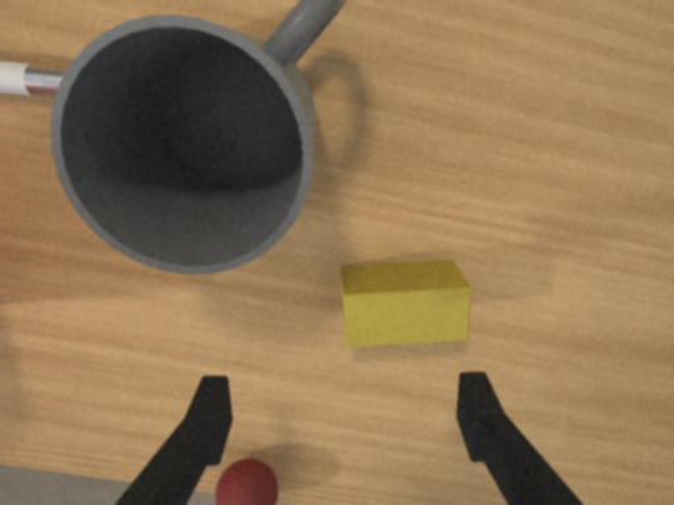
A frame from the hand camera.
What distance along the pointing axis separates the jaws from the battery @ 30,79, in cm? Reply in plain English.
Only counting the approach direction, the battery @ 30,79 is forward of the fingertip plane by 8.8 cm.
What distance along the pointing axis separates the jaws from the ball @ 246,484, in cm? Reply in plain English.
Only counting the approach direction, the ball @ 246,484 is forward of the fingertip plane by 7.8 cm.
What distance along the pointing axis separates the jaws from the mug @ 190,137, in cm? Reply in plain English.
Only counting the approach direction, the mug @ 190,137 is forward of the fingertip plane by 10.1 cm.
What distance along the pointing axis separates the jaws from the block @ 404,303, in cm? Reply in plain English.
Only counting the approach direction, the block @ 404,303 is forward of the fingertip plane by 7.0 cm.
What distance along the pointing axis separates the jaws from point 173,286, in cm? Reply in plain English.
Only counting the approach direction, point 173,286 is forward of the fingertip plane by 10.5 cm.
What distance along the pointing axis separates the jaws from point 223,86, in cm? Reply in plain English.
Only counting the approach direction, point 223,86 is forward of the fingertip plane by 10.1 cm.
